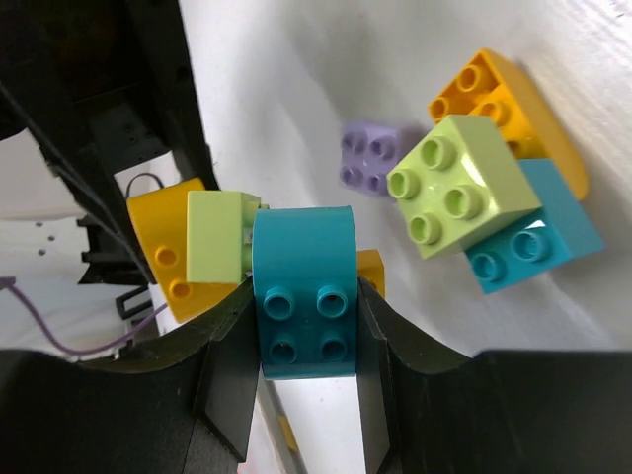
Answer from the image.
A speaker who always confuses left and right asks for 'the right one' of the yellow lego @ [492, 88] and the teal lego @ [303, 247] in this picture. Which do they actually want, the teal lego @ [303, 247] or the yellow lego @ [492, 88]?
the teal lego
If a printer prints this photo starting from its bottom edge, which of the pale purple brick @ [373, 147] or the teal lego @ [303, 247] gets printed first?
the teal lego
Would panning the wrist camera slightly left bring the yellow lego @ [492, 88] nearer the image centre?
no
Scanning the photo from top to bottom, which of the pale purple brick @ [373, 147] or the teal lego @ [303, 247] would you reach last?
the teal lego
